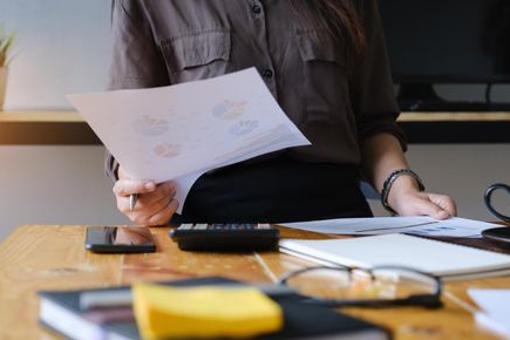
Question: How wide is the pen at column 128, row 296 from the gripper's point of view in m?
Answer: 0.009 m.

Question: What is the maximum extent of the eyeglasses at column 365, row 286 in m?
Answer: 0.135 m.

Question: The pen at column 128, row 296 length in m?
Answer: 0.143 m.

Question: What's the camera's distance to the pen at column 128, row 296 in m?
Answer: 0.855 m.

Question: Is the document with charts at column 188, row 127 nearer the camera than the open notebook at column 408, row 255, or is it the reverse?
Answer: The open notebook.

